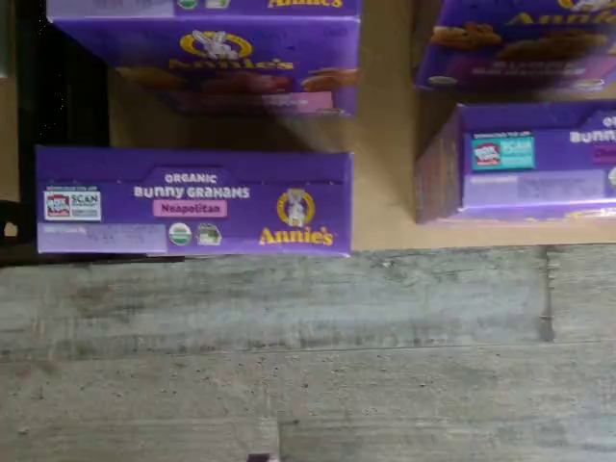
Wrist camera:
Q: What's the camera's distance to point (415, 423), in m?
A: It's roughly 0.507 m from the lens.
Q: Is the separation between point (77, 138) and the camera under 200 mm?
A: no
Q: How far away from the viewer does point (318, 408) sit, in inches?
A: Point (318, 408) sits about 20.2 in away.
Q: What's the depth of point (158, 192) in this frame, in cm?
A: Roughly 24.9 cm.
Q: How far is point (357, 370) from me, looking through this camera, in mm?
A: Approximately 512 mm.
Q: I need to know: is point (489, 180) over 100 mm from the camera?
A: yes
